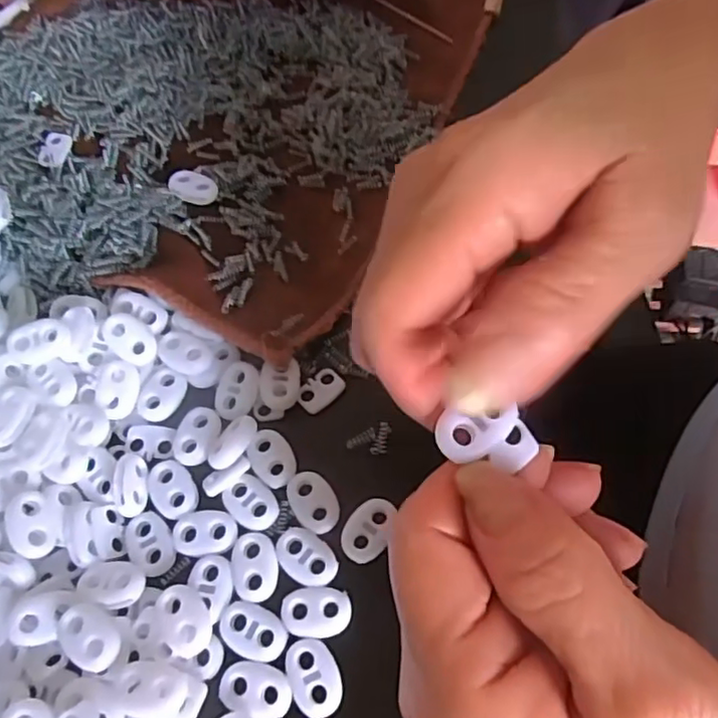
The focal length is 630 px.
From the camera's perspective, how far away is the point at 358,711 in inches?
7.65

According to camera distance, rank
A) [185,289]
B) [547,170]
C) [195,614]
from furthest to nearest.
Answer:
[185,289] > [195,614] > [547,170]

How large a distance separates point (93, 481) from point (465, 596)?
150 millimetres

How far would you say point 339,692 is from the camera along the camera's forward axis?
19.5cm

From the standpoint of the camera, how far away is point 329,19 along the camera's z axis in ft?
1.09

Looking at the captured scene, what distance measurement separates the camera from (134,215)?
0.28 m

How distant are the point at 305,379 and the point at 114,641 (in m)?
0.11

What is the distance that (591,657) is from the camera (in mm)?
121

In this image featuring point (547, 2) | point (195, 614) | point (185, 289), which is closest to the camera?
point (195, 614)

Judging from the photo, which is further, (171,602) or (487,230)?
(171,602)

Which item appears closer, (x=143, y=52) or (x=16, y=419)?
(x=16, y=419)

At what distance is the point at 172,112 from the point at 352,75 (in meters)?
0.09

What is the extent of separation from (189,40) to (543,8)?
212 mm

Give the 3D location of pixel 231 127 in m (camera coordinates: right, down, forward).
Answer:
(-0.062, -0.112, 0.305)

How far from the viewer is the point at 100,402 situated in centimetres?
23.8

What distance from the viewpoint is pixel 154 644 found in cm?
19.9

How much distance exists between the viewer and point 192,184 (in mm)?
282

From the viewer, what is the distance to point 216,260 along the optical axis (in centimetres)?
27.2

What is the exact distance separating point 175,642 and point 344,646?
53 mm

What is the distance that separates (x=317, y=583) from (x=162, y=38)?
28.9 centimetres

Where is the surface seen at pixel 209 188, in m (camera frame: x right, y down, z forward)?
(-0.067, -0.076, 0.282)

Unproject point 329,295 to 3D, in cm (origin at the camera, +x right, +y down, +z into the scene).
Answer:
(-1.2, -2.6, 26.0)
